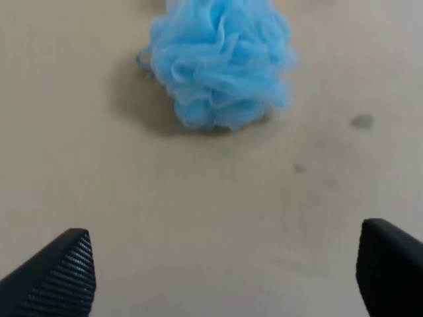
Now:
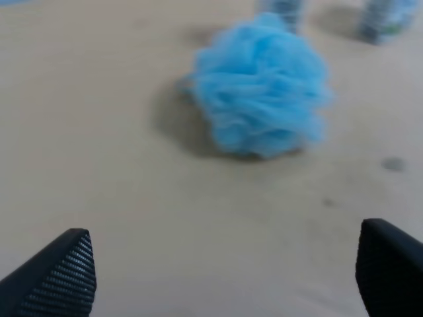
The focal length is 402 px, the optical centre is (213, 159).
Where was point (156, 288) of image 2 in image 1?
[136, 276]
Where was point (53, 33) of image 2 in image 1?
out of view
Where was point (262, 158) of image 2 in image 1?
[229, 131]
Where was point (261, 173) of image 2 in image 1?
[231, 146]
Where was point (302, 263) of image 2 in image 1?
[281, 233]
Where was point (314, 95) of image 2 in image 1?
[278, 59]
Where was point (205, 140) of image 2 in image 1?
[170, 117]
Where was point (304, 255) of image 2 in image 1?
[282, 225]
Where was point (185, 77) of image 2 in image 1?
[142, 51]
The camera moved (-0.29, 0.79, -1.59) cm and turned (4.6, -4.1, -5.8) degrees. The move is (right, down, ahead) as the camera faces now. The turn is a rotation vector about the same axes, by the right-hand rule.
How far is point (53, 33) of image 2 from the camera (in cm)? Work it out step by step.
In image 1: out of view, so can't triangulate
Depth by eye ≈ 54.5 cm
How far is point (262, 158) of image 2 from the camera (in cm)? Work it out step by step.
In image 1: (229, 131)
Lens distortion: small
Without the rotation = (229, 131) rotated by (-4.6, 4.1, 5.8) degrees = (259, 166)
Shift in y = 166 − 158 = 8 px, too small to triangulate
Depth by eye ≈ 43.7 cm
